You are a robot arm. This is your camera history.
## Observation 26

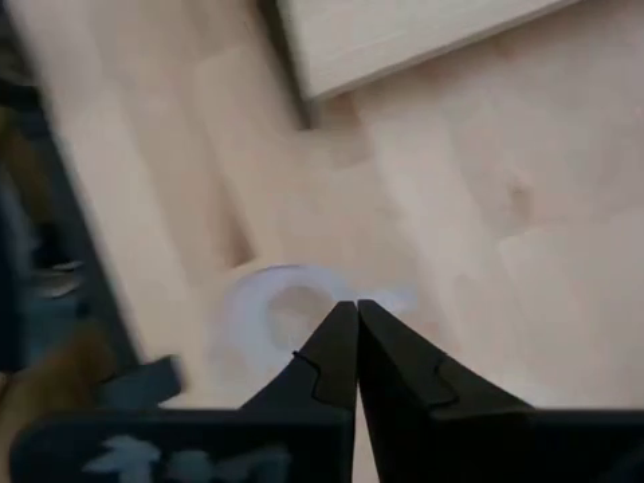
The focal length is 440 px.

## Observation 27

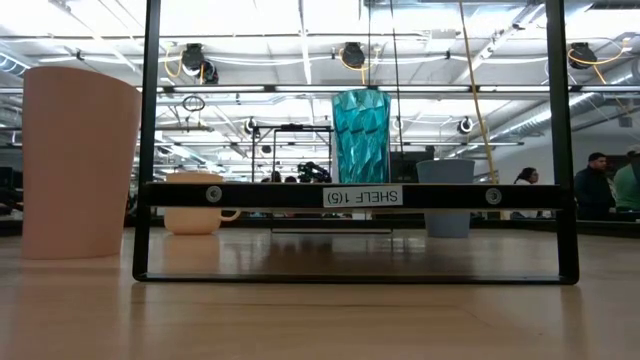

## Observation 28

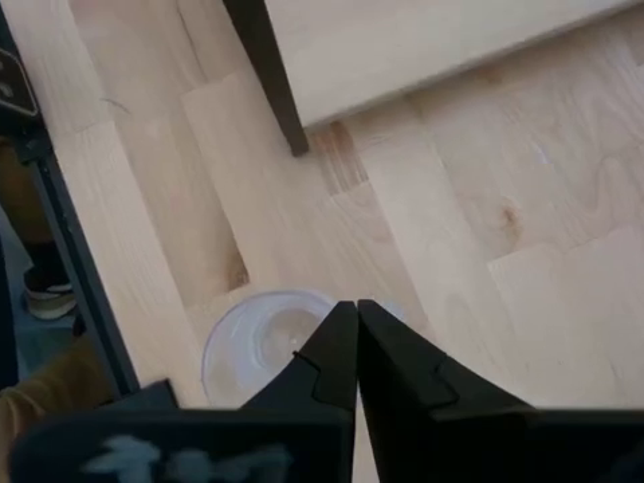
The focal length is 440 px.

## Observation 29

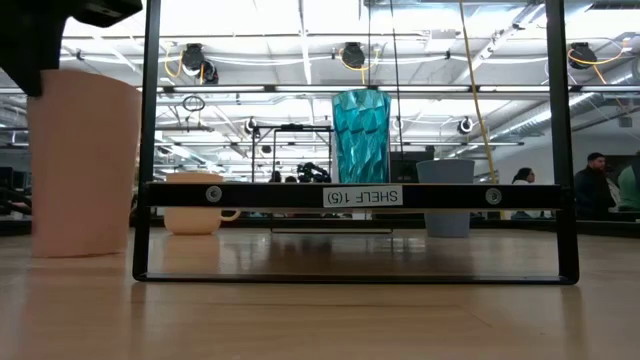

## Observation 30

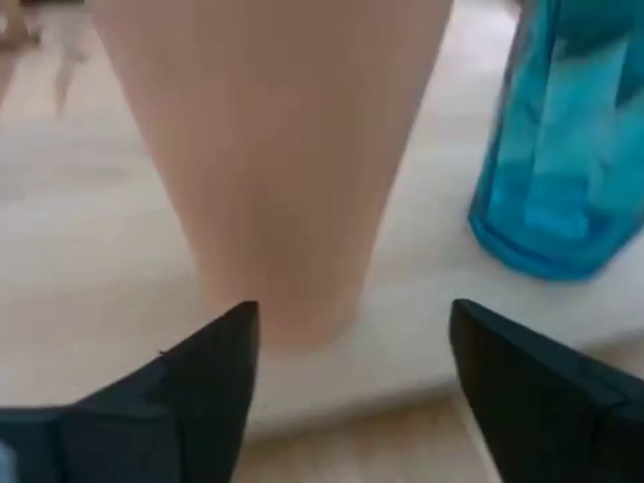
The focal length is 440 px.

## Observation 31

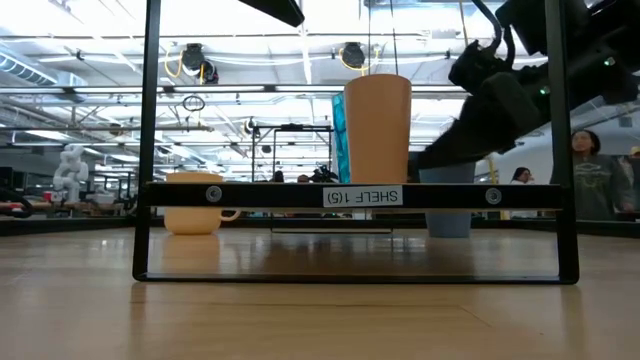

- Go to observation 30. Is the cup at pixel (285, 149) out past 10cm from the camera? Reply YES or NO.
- NO
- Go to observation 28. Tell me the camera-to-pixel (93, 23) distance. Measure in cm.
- 28.8cm
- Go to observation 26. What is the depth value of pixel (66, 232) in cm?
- 27.6cm
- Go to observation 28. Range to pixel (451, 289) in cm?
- 27.8cm
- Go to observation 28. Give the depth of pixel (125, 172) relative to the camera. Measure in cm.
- 28.4cm
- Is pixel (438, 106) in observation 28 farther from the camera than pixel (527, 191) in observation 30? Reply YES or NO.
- YES
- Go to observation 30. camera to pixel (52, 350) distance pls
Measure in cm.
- 14.7cm
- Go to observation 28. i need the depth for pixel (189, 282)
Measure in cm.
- 28.0cm
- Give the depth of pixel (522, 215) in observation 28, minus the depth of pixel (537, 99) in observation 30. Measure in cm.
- 14.2cm
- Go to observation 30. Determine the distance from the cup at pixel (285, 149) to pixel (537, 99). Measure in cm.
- 9.7cm
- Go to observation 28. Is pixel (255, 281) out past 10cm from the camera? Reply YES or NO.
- YES
